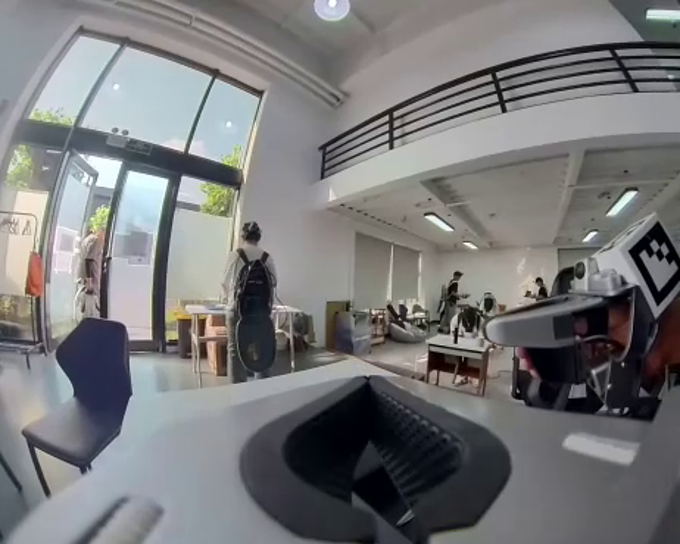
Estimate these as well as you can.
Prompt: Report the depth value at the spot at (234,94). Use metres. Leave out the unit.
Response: 3.24

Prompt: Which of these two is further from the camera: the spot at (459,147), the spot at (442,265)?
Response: spot at (442,265)

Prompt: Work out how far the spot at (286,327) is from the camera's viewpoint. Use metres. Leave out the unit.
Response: 3.09

